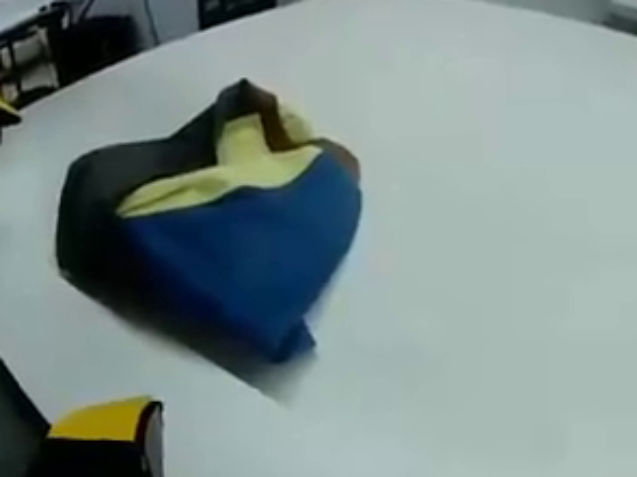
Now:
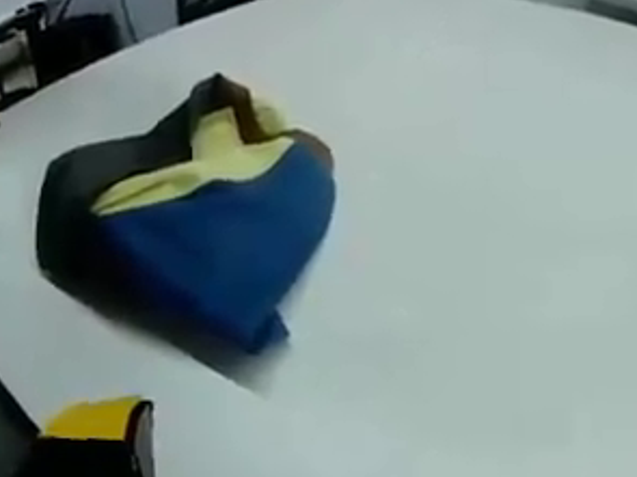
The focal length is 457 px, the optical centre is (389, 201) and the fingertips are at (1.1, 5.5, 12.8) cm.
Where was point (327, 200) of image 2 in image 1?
[353, 210]
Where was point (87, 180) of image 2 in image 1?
[110, 182]
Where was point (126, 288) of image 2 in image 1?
[147, 291]
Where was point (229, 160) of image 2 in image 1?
[256, 167]
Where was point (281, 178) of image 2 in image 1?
[308, 186]
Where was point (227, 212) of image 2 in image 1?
[251, 218]
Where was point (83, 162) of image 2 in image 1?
[105, 164]
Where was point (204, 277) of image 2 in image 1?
[227, 283]
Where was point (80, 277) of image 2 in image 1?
[100, 278]
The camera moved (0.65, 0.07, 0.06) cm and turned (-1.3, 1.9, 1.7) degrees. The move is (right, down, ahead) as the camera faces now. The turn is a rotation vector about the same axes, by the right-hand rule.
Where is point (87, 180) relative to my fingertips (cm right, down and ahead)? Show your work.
Match in image 1: (110, 182)
Lens distortion: too large to triangulate
Depth by eye ≈ 23.3 cm
Right of the camera ≈ -18.4 cm
Down from the camera ≈ -1.3 cm
From the fingertips = (right, down, depth) - fingertips = (-18.4, -1.3, 23.3) - (1.1, 5.5, 12.8) = (-19.5, -6.8, 10.5) cm
Between the fingers? no
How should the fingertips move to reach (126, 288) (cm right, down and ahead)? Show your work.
Match in image 1: (147, 291)
Lens distortion: too large to triangulate
Depth by eye ≈ 21.3 cm
Right of the camera ≈ -14.2 cm
Down from the camera ≈ 4.6 cm
From the fingertips = (right, down, depth) - fingertips = (-14.2, 4.6, 21.3) - (1.1, 5.5, 12.8) = (-15.3, -0.9, 8.5) cm
Between the fingers? no
